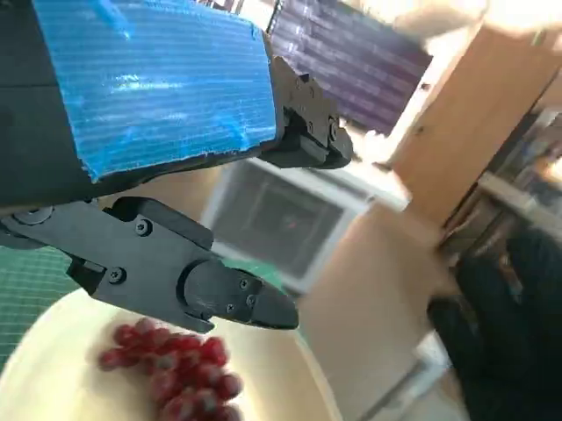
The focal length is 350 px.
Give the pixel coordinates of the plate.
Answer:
(52, 368)

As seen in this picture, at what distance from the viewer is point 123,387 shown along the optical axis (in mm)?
263

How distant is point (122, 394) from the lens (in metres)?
0.258

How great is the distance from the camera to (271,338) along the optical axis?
33.6 cm

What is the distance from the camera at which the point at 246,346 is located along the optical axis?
336 mm

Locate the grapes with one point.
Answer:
(176, 372)

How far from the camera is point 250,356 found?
335 mm

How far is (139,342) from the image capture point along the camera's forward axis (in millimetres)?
279

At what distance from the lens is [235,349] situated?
1.097 ft
